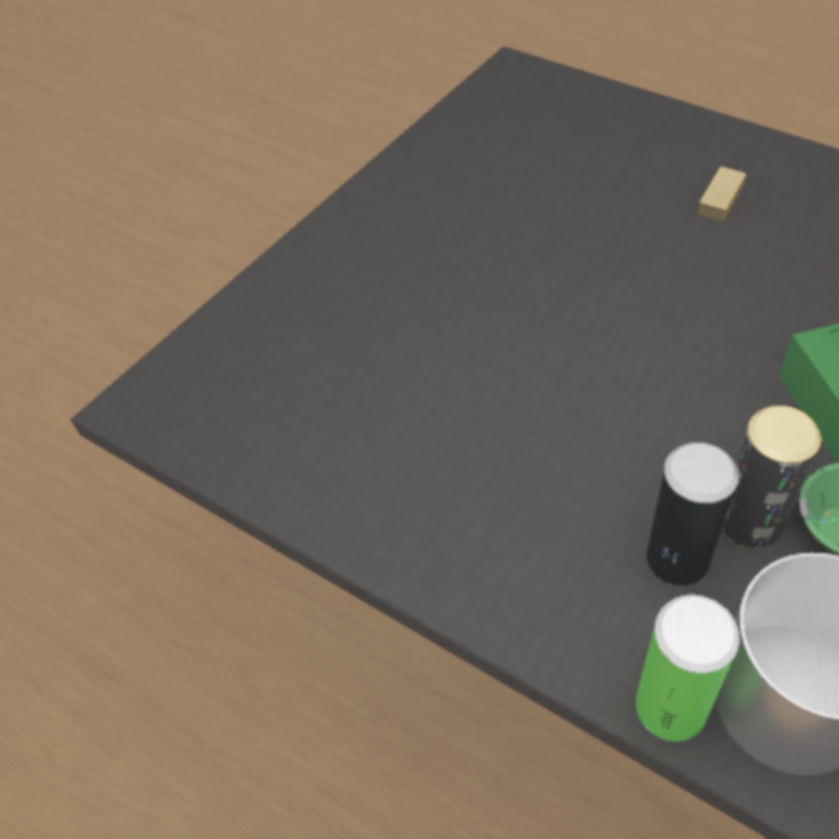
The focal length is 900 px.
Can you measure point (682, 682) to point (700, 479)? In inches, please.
5.7
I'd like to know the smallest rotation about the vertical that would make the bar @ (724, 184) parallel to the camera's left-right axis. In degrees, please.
59
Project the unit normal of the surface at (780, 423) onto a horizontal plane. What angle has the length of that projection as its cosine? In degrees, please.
90
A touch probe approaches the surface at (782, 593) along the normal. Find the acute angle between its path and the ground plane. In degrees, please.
0
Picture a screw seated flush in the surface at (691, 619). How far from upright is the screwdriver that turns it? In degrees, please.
0
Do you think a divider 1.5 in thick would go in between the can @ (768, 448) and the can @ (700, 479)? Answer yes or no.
No
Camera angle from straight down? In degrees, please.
39
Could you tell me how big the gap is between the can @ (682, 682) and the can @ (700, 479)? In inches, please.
3.0
